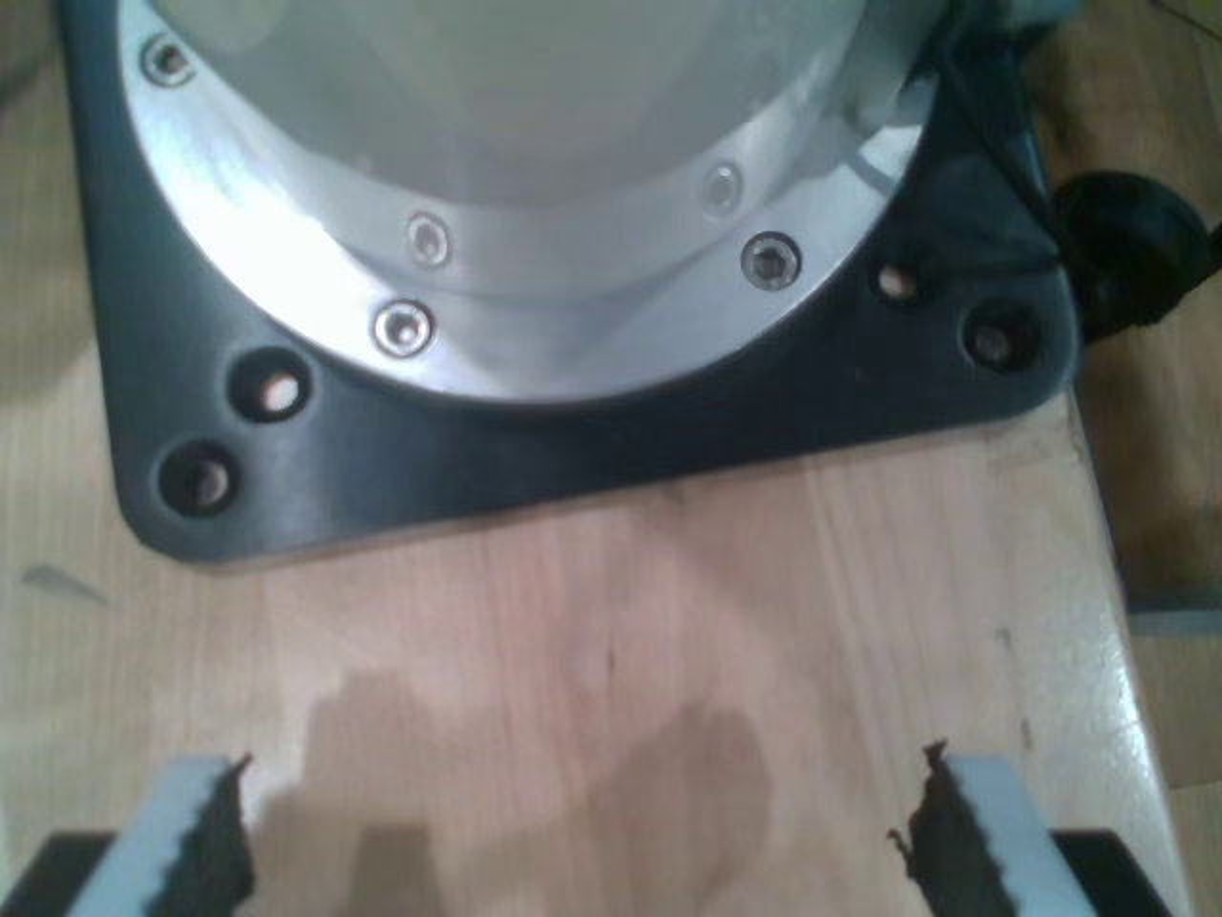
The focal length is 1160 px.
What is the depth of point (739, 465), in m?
0.176
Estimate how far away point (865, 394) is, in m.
0.178
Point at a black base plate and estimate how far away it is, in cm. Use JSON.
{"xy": [375, 457], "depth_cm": 17.6}
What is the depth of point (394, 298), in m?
0.168
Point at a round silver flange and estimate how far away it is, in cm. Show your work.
Pixel: (531, 325)
Edges: (159, 184), (848, 257)
Apparent size = sqrt((848 - 159)^2 + (257 - 184)^2) = 693 px
Real size ≈ 10.1 cm
Distance = focal length * real size / apparent size = 1160 * 10.1 / 693 = 16.9 cm
